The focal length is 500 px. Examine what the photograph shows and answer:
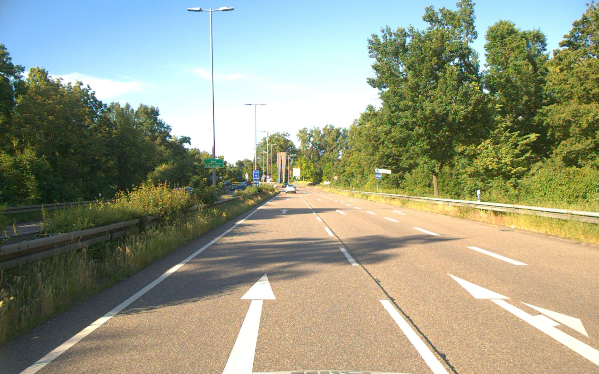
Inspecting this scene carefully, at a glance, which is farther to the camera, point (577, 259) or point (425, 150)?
point (425, 150)

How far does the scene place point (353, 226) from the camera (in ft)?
62.9

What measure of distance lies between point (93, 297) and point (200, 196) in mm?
14738

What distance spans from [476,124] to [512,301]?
89.8 feet

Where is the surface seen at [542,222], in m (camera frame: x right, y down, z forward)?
(7.80, 1.20, 16.53)

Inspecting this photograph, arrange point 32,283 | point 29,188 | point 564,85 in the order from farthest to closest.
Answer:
point 564,85, point 29,188, point 32,283

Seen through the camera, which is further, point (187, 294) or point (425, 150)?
point (425, 150)

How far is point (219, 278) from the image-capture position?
833 centimetres

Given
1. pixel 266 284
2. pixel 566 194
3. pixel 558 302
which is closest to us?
pixel 558 302

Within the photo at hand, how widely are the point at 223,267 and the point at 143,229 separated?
3557mm

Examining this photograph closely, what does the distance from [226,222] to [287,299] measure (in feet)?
44.5

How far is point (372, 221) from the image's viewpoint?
2159 centimetres

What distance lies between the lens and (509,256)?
10958 millimetres

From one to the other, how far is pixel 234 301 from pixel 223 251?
16.5 ft

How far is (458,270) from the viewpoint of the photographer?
9224mm

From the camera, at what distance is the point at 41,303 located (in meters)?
5.92

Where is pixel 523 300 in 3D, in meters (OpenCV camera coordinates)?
(2.96, 1.50, 6.81)

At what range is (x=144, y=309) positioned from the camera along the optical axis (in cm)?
622

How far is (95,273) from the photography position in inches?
294

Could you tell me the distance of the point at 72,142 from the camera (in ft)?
134

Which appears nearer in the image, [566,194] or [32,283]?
[32,283]

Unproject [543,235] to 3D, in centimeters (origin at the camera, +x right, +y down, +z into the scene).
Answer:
(749, 155, 1574)

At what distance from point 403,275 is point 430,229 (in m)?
9.57
